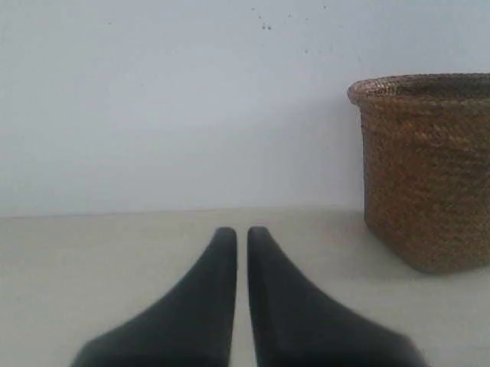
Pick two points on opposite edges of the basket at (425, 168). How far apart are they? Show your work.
True size ≈ 31.0 cm
Opposite edges: (418, 74), (418, 270)
Size in the image = 270 - 74 = 196 px
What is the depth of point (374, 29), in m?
0.61
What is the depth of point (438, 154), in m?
0.45
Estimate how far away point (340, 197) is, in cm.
71.7
